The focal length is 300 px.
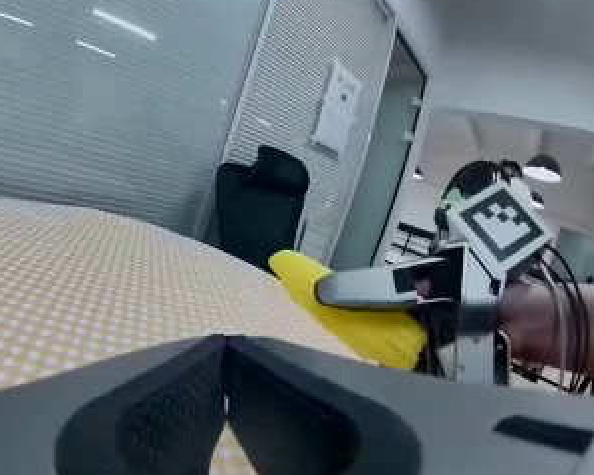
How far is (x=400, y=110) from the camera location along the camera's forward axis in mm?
2512

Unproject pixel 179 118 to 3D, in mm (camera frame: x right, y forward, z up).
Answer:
(-402, 943, 421)

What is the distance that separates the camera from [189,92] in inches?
36.72

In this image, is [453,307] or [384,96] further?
[384,96]

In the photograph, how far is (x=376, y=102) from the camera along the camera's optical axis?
75.65 inches

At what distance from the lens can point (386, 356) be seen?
0.235 meters

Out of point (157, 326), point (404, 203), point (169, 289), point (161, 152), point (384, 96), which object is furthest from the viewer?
point (404, 203)

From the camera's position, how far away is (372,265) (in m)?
2.865

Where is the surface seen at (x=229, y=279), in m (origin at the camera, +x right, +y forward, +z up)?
(-0.149, 0.672, -0.097)

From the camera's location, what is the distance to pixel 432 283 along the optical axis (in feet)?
0.781

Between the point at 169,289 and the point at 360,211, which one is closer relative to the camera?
the point at 169,289

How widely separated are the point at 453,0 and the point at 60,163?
3634 millimetres

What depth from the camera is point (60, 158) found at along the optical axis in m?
0.682

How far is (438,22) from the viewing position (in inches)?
92.00

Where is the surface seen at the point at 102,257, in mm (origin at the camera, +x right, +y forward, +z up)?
(-368, 499, -49)

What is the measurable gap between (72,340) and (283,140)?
126.2cm

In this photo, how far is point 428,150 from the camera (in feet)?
10.473

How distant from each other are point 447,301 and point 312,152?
1438 millimetres

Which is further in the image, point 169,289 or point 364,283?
point 169,289

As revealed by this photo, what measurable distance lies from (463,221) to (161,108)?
3.149ft

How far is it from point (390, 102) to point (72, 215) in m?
2.492

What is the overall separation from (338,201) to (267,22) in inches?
45.73

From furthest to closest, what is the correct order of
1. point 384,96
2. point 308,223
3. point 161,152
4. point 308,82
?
1. point 384,96
2. point 308,223
3. point 308,82
4. point 161,152
